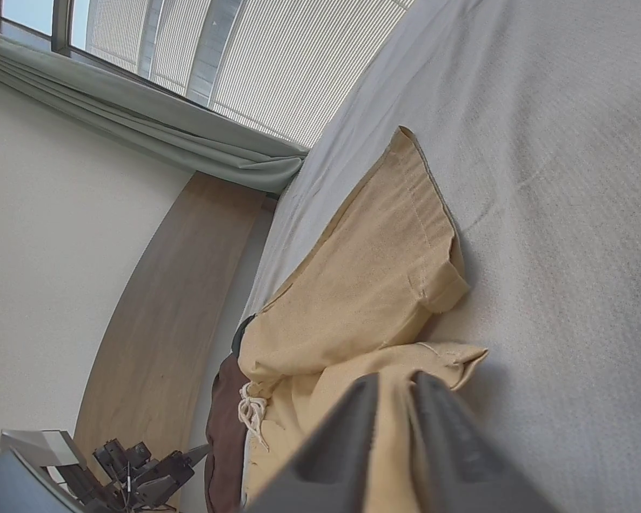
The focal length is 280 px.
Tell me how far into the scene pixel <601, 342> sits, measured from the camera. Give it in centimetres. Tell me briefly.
6.1 cm or so.
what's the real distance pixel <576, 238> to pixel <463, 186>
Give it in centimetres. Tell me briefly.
Roughly 9.0 cm in a straight line.
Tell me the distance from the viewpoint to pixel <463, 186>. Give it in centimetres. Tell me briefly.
That's 15.9 cm.
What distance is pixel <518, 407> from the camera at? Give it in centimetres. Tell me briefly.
It's about 8.4 cm away.
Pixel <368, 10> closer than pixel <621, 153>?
nope
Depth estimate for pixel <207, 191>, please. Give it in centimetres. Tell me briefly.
Roughly 138.5 cm from the viewpoint.
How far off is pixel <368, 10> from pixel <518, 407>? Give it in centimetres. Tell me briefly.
About 123.3 cm apart.
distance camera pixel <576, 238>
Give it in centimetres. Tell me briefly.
That's 7.9 cm.
